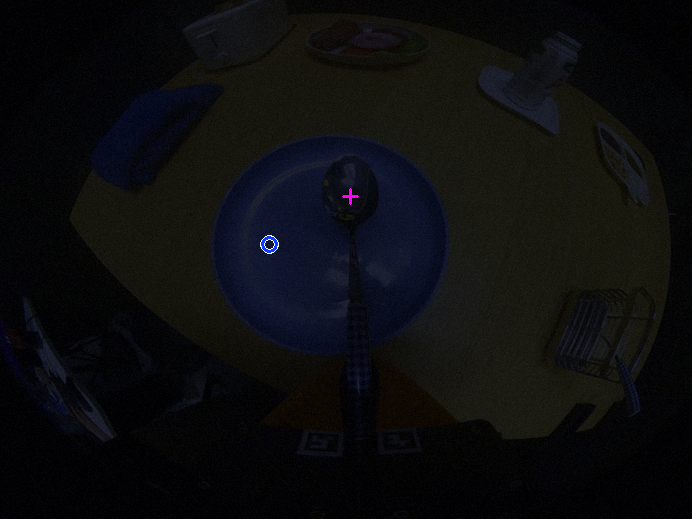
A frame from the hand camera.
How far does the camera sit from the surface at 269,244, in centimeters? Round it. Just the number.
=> 23
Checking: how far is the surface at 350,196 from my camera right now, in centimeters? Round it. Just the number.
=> 17
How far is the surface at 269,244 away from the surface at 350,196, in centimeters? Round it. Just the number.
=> 10
